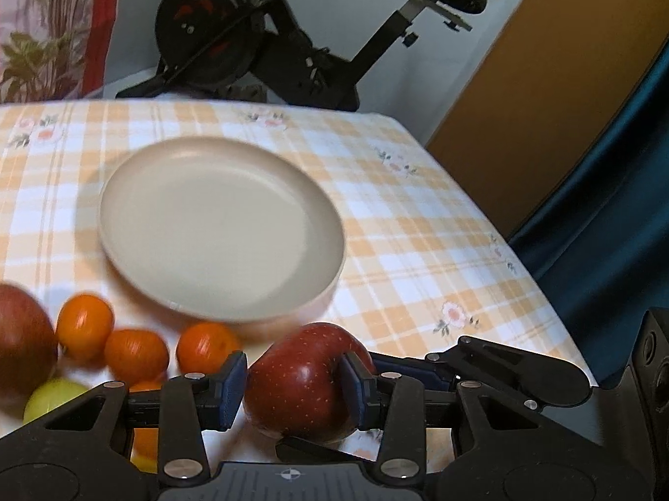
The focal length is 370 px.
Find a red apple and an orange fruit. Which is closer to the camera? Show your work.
Red apple: pixel (292, 394), depth ≈ 14.4 cm
Orange fruit: pixel (204, 345), depth ≈ 19.6 cm
Comparison: 14.4 < 19.6
Closer: red apple
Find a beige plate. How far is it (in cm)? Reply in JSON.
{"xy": [215, 227], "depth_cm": 28.7}
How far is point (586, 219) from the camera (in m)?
0.627
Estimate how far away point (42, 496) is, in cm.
4.4
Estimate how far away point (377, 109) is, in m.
1.329
